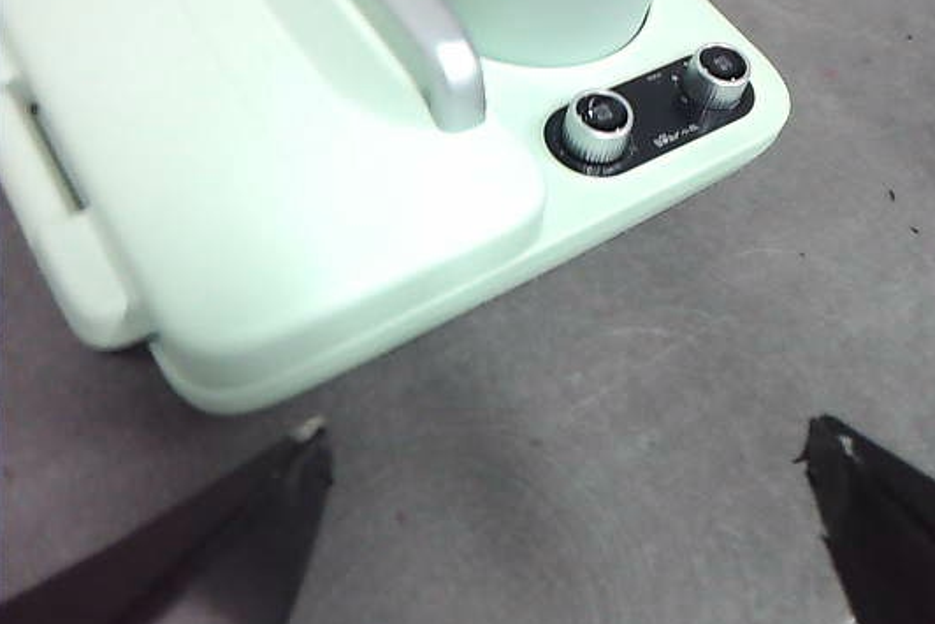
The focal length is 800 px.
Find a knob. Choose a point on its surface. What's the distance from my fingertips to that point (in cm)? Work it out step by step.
Where the fingertips would meet: at (576, 445), depth ~ 12.3 cm
Knob: at (598, 122), depth ~ 39.1 cm
Ahead = object depth - fingertip depth = 39.1 - 12.3 = 26.8 cm
Right of the fingertips ~ 1.3 cm
Down from the fingertips ~ -9.4 cm
Distance = sqrt(ahead**2 + right**2 + down**2) = sqrt(26.8**2 + 1.3**2 + (-9.4)**2) = 28.4 cm
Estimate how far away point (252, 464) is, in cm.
10.6
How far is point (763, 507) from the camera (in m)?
0.378
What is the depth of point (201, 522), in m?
0.091
